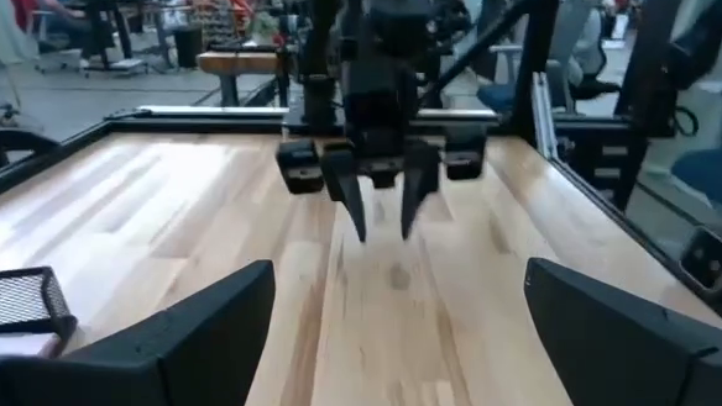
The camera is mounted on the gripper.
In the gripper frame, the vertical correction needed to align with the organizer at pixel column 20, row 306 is 0.102 m down.
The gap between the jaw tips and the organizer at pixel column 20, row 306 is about 0.307 m.
